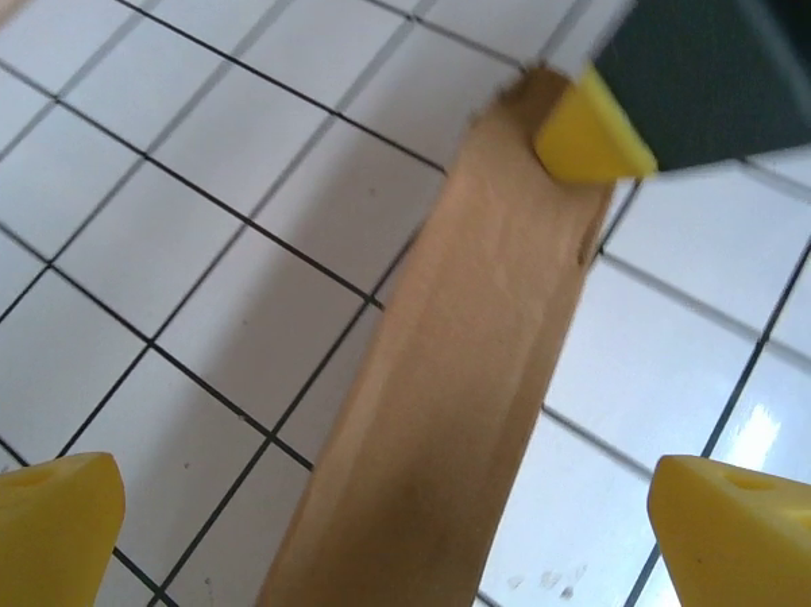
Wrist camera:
how far is the cardboard at pixel <479, 367> in front of gripper along the direction its pointing
Answer in a sentence. Only counting the approach direction, the cardboard at pixel <479, 367> is forward of the fingertip plane by 6.0 cm.
In which direction and by how much should the end effector translate sideways to align with the cardboard at pixel <479, 367>? Answer in a sentence. The side offset from the fingertips to the cardboard at pixel <479, 367> works out to 2.8 cm to the right.
